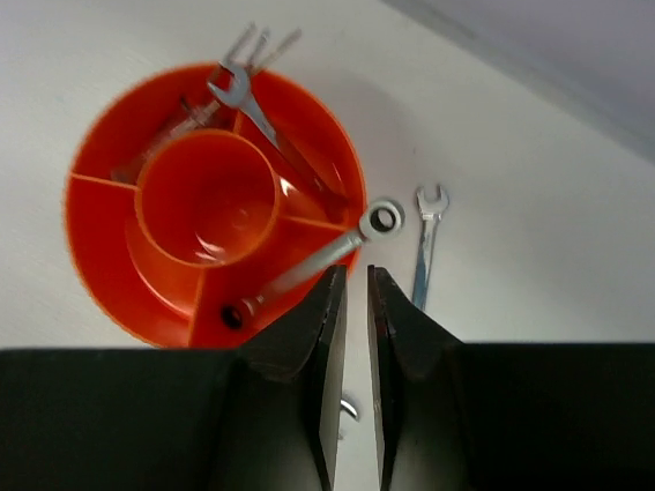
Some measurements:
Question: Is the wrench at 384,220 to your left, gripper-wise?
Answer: no

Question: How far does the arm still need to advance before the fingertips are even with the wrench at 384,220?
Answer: 6.0 cm

